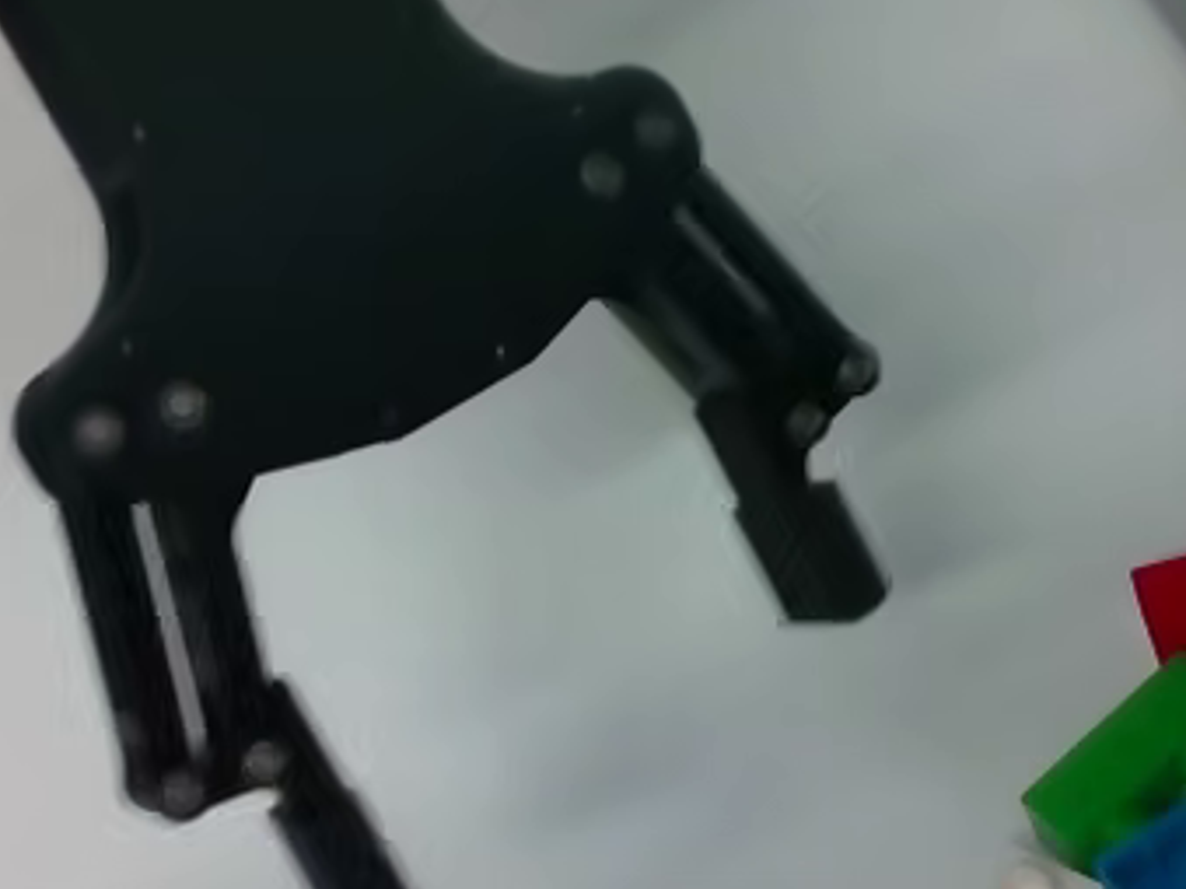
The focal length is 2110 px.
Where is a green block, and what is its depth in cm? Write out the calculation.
Location: (1163, 743)
Edge pixels: (1099, 724), (1169, 807)
Size in pixels = √((1169 − 1099)² + (807 − 724)²) = 109 px
Actual size ≈ 1.4 cm
Distance from the camera = focal length × actual size / size in pixels = 2110 × 1.4 / 109 = 27.1 cm
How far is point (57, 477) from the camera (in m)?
0.22
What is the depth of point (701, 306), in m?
0.25
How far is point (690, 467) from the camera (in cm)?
36.3
